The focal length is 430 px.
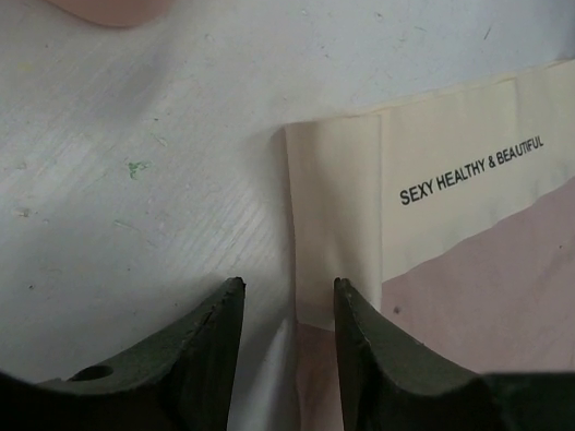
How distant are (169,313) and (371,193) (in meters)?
0.085

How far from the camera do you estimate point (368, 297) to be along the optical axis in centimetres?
16.3

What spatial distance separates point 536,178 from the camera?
247 millimetres

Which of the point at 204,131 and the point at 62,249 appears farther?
the point at 204,131

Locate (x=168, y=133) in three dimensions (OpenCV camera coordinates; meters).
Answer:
(-0.040, -0.027, 0.145)

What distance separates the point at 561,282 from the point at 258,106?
8.72 inches

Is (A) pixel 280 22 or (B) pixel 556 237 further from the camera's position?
(B) pixel 556 237

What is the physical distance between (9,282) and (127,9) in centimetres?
8.5

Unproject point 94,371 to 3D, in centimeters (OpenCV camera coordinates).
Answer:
(-3.3, 2.7, 7.5)

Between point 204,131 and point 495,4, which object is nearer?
point 204,131

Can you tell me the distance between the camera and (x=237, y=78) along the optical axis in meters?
0.158

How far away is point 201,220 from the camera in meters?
0.149

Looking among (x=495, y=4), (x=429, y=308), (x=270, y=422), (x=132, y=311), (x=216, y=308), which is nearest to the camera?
(x=216, y=308)

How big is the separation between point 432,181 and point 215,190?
0.361 ft

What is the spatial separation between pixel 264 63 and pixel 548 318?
0.724ft

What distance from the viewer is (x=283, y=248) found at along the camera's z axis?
0.538 feet

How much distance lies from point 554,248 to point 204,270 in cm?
22.0

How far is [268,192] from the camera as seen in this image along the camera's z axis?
16.2cm

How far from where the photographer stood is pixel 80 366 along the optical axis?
0.130m

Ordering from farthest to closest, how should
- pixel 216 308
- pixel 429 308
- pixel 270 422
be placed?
pixel 429 308 > pixel 270 422 > pixel 216 308

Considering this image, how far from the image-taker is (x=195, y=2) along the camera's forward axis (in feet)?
0.497

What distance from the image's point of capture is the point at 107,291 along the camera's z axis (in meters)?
0.134

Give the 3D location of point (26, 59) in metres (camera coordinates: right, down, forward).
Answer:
(-0.075, -0.045, 0.126)
